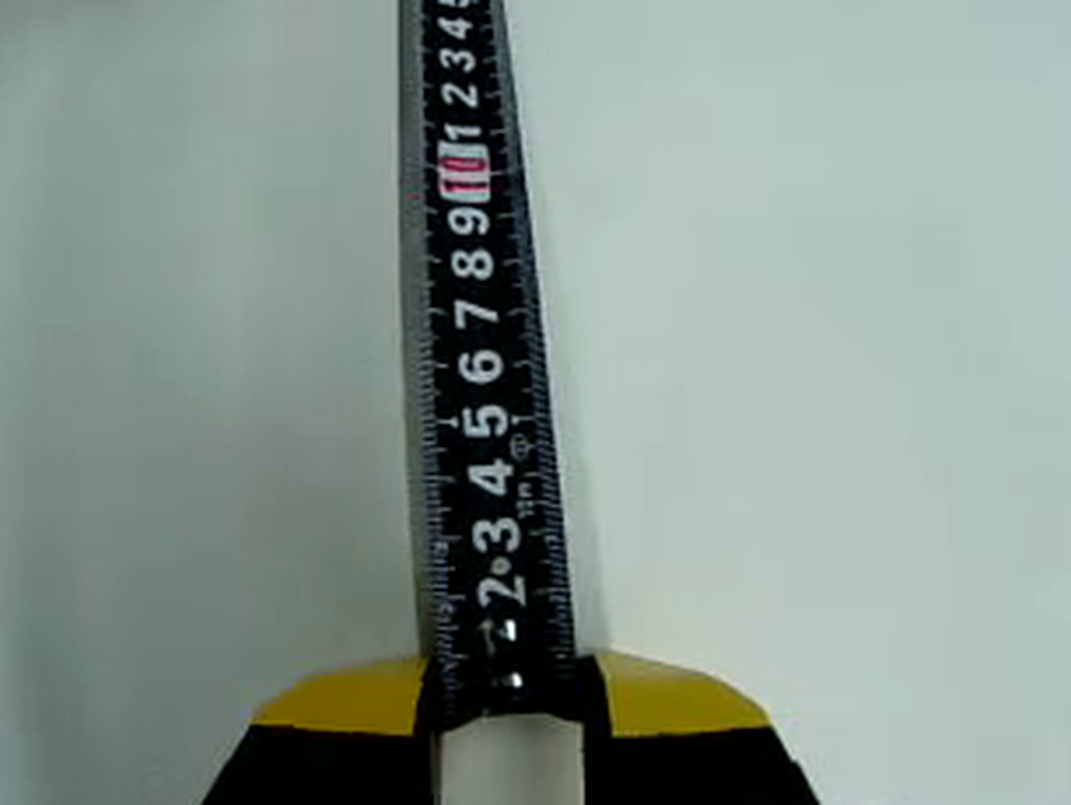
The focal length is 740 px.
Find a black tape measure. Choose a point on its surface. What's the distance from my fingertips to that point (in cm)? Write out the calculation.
Where the fingertips would meet: pixel (513, 649), depth: about 12.5 cm
Black tape measure: pixel (488, 491), depth: about 12.4 cm
Forward = object depth - fingertip depth = 12.4 - 12.5 = -0.1 cm
Right of the fingertips: about -0.5 cm
Down from the fingertips: about -3.1 cm
Total distance = sqrt(forward^2 + right^2 + down^2) = sqrt((-0.1)^2 + (-0.5)^2 + (-3.1)^2) = 3.1 cm
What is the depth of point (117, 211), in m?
0.161
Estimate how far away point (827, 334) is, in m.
0.143
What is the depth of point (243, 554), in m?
0.134
